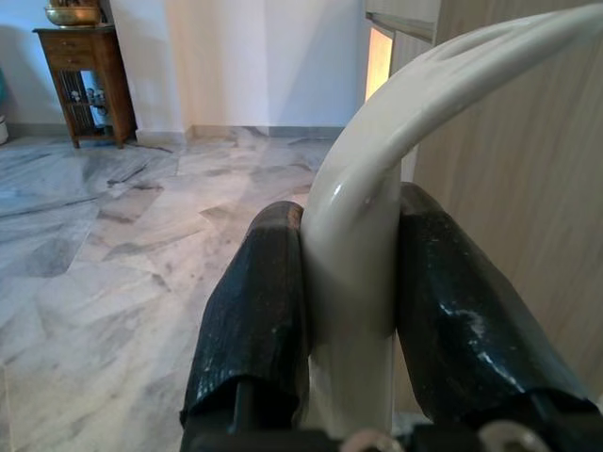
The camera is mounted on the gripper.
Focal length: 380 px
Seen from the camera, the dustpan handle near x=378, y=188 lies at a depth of 6.7 cm.
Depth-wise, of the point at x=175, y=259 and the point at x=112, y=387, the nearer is the point at x=112, y=387.
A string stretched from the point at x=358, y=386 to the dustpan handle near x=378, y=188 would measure 4.8 cm.
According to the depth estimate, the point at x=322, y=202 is 7.3 cm from the camera.
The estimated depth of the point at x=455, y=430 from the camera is 7.0 cm.
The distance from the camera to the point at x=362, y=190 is 6.7 cm.
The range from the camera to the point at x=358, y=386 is 8.7 cm.
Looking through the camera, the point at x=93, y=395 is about 92.9 cm away.
